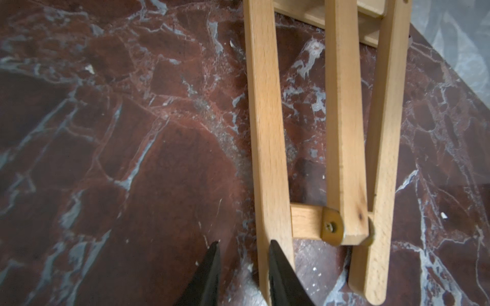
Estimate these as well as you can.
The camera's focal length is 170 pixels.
> how much to move the arm left or right and up or down so it lines up with the wooden bar at 273,211
Right: 1.7cm, then up: 1.6cm
> By how much should the gripper move forward to bring its tips level with the wooden bar at 273,211?
Approximately 1.1cm
